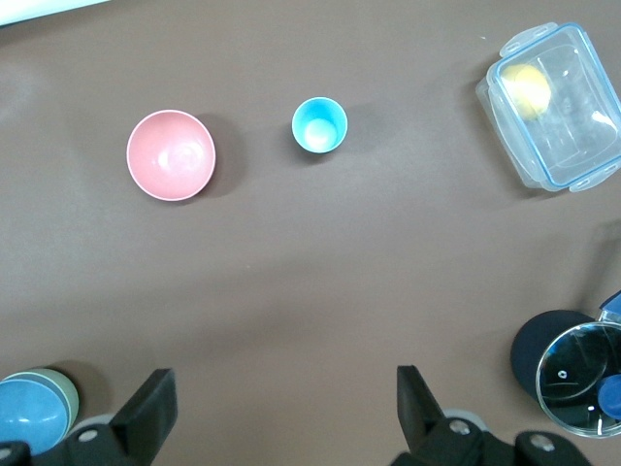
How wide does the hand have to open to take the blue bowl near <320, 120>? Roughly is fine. 82 millimetres.
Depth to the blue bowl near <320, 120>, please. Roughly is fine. 588 millimetres.
